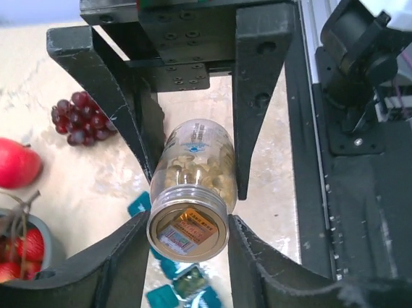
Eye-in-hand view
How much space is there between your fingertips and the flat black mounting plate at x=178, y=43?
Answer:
0.089 m
